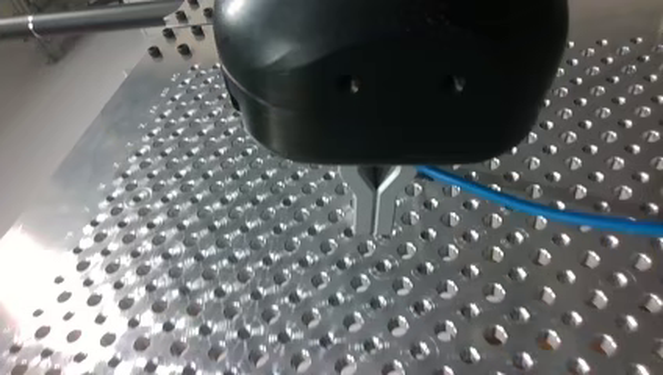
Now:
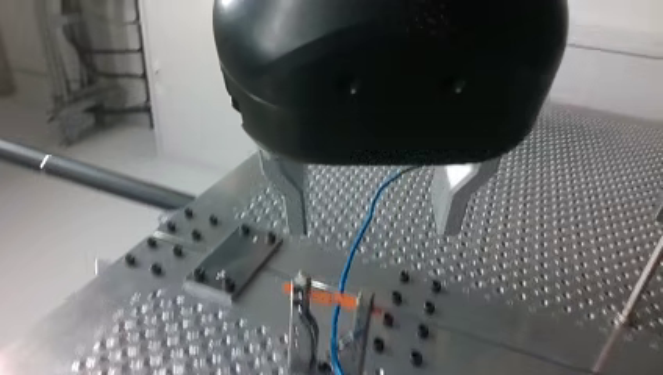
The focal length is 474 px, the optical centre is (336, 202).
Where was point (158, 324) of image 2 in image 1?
[207, 88]
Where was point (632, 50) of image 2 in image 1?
out of view
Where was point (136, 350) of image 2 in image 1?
[196, 112]
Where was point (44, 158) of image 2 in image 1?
[30, 18]
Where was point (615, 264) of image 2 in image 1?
out of view
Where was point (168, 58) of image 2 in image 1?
out of view
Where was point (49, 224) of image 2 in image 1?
[72, 137]
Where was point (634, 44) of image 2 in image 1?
out of view
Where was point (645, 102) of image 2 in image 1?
out of view
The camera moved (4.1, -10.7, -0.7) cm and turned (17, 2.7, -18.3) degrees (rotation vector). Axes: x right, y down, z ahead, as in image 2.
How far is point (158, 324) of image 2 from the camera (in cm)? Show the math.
Same point in image 1: (207, 88)
Lens distortion: small
Corrected for the turn = (207, 88) rotated by (-17, -2.7, 18.3) degrees = (208, 191)
Disparity in y = 191 - 324 = -133 px
Pixels from centre = 191 - 202 = -11 px
Depth = (focal length · move down - pixels from centre · move ahead) / disparity = (474 · (-10.7) - (-11) · (-0.7)) / (-133) = (-5071.8 - 7.7) / (-133) = -5079.5 / (-133) = 38.2 cm
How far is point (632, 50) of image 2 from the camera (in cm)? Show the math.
Same point in image 1: out of view, so can't triangulate
Depth ≈ 127.1 cm
